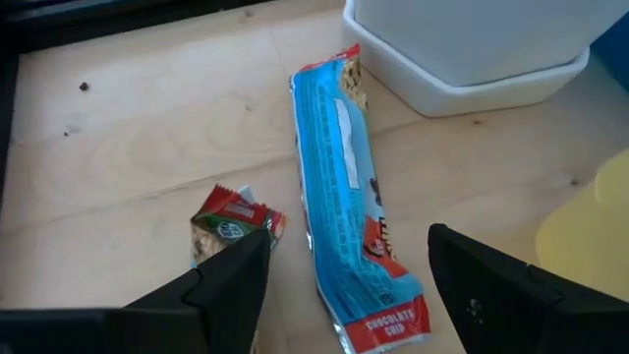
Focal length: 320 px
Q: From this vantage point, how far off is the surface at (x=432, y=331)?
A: Close to 12.3 cm.
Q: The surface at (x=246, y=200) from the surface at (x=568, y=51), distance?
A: About 15.8 cm apart.
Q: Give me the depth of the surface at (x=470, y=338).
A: Maybe 8.3 cm.
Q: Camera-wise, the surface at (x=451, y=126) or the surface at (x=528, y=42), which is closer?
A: It's the surface at (x=528, y=42).
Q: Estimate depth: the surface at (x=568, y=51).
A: That's 14.0 cm.
